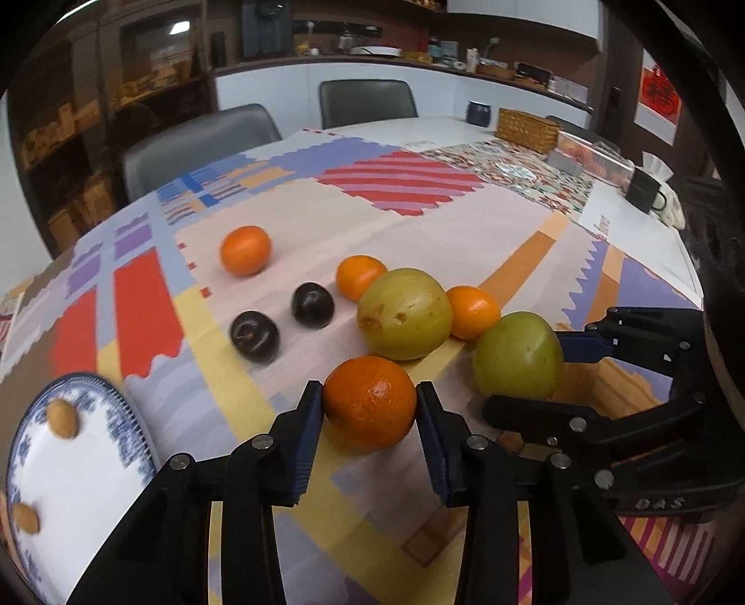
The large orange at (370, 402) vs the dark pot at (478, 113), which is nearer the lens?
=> The large orange is nearer.
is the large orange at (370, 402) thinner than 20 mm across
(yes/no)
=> No.
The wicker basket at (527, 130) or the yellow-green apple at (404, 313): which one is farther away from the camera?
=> the wicker basket
